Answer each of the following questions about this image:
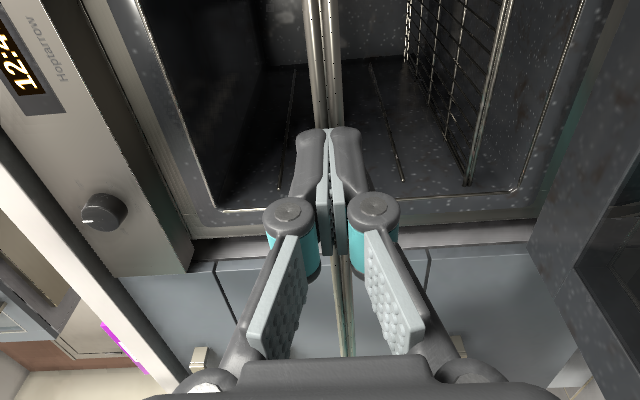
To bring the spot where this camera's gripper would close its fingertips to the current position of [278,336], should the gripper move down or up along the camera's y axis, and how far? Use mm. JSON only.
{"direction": "down", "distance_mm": 43}

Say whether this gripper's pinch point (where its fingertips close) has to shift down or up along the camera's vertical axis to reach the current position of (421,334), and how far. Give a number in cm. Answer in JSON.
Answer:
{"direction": "down", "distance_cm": 3.8}

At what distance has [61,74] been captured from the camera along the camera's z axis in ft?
1.014

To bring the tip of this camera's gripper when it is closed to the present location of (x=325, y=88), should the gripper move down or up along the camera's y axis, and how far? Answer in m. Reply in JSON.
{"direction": "up", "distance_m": 0.030}

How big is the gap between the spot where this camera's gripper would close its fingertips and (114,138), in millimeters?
301

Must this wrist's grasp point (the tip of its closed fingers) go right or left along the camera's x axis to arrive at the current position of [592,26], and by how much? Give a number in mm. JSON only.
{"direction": "right", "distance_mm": 241}

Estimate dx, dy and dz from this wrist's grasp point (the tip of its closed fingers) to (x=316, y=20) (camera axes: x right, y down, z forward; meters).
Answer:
(-0.005, -0.047, -0.021)

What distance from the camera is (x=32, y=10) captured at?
277 mm

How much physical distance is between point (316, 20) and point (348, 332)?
0.633ft

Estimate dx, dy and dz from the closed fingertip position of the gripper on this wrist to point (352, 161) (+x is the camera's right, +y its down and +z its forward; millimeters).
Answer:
(7, -3, -16)

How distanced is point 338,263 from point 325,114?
0.288 feet

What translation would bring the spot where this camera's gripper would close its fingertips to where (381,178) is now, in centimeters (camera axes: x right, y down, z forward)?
(8.0, -2.0, 35.7)

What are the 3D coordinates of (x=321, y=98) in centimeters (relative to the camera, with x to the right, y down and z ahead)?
(0.1, -3.7, 13.1)

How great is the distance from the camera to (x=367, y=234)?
95 millimetres

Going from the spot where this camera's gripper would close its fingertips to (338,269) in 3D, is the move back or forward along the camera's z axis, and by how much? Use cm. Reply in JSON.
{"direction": "forward", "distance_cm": 6.0}

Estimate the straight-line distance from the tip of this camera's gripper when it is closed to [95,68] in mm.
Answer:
306

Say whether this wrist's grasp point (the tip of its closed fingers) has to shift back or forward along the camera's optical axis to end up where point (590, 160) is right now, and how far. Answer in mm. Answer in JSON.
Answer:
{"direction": "forward", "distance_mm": 189}

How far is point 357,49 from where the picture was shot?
2.622 feet

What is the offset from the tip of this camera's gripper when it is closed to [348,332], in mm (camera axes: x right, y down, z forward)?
(15, 98, 104)
